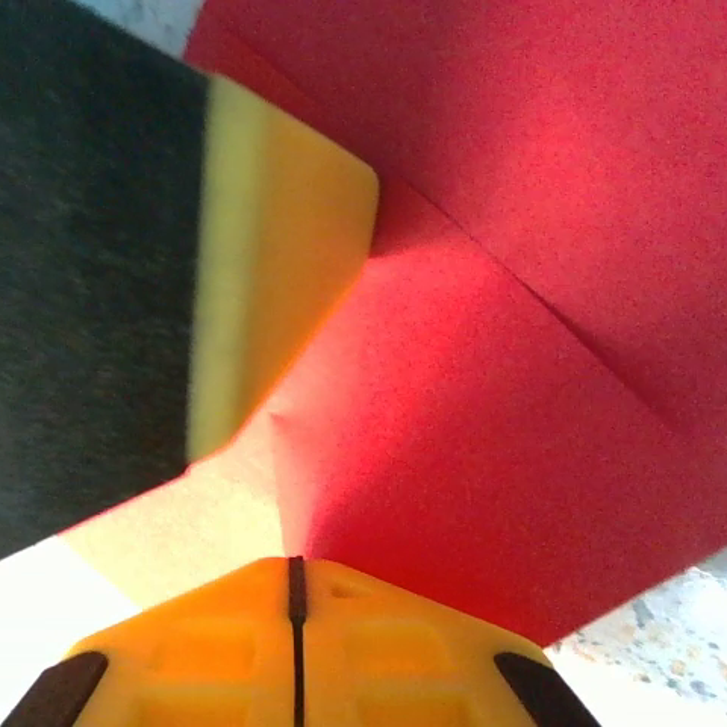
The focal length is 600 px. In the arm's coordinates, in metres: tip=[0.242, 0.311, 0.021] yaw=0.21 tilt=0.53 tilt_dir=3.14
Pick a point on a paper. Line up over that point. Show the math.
Paper: at (530, 379)
Where the gripper would land: (335, 545)
Offset right in the picture ≈ 0.027 m
Offset up in the picture ≈ 0.036 m
Picture right, in the arm's axes = (cos(yaw), sin(yaw)) = (cos(0.21), sin(0.21)) = (0.978, 0.208)
Picture up, in the arm's axes = (-sin(yaw), cos(yaw)) = (-0.208, 0.978)
Move = offset right · picture right + offset up · picture up = 0.027 · (0.978, 0.208) + 0.036 · (-0.208, 0.978) = (0.019, 0.041) m
Target = tip + move = (0.242, 0.311) + (0.019, 0.041) = (0.261, 0.352) m
Distance to move = √(0.019² + 0.041²) = 0.045 m
Lined up before moving (within 0.02 m)? 0.045 ≥ 0.02, so no
